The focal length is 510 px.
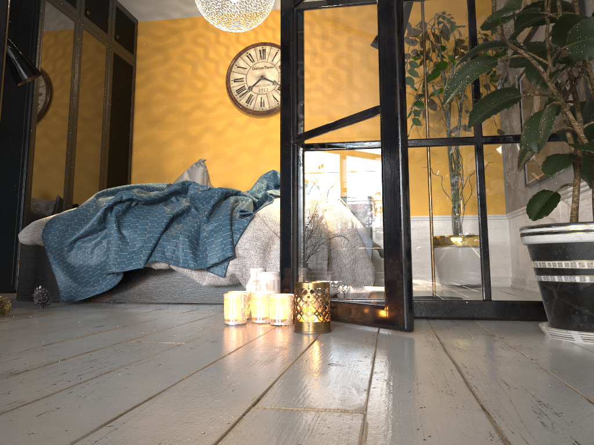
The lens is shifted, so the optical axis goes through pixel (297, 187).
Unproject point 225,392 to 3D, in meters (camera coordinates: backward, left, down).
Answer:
(-0.79, 0.11, 0.31)

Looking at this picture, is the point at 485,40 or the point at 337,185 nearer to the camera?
the point at 337,185

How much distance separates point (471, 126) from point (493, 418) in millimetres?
1050

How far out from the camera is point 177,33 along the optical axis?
513cm

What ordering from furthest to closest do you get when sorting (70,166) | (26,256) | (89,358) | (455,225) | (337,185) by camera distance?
(70,166)
(26,256)
(455,225)
(337,185)
(89,358)

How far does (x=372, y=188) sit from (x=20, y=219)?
9.41ft

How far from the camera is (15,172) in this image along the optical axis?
11.7ft

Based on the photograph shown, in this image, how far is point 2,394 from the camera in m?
0.78

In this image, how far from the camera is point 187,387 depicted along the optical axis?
817mm

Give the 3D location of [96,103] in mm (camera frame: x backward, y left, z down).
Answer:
(-4397, 1722, -721)

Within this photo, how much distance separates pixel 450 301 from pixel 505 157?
551 millimetres

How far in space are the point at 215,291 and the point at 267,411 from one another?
71.7 inches

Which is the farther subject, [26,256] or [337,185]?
[26,256]

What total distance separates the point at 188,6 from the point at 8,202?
2.67m

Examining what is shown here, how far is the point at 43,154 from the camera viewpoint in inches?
146

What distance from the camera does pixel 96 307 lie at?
230 centimetres

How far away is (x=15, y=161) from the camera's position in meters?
3.57

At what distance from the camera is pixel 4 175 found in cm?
357

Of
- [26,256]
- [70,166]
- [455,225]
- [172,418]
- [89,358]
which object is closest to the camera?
[172,418]

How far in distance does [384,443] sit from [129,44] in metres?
5.05

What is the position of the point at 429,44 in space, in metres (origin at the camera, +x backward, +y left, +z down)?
(-1.95, -0.50, -0.54)

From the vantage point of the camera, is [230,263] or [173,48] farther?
[173,48]

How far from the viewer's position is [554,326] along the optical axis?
4.44 ft
